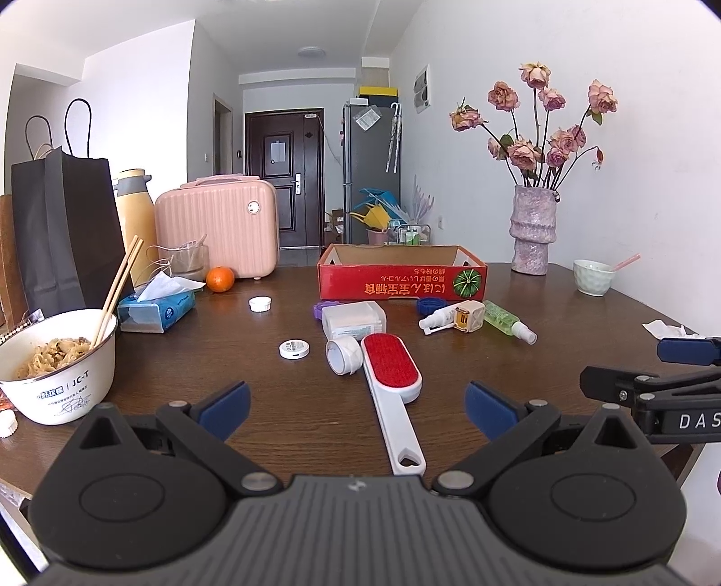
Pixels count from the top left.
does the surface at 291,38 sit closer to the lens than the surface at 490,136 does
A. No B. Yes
A
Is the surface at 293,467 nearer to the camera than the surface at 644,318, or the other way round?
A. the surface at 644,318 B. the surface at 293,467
B
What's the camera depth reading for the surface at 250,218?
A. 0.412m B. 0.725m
B
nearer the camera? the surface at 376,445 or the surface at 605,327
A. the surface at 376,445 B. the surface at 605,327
A
